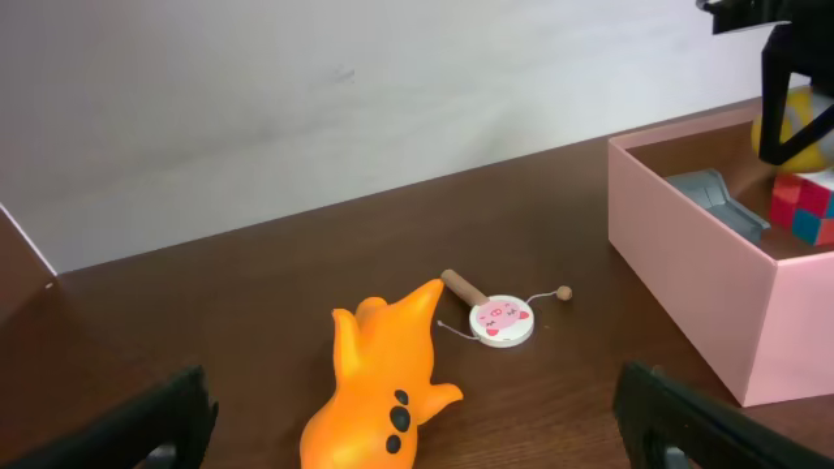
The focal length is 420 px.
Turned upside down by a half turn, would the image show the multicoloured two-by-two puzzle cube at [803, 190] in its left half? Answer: Yes
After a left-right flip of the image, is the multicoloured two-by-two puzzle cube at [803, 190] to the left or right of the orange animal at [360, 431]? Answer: Left
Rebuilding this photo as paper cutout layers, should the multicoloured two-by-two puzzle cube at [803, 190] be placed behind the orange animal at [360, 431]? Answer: Yes
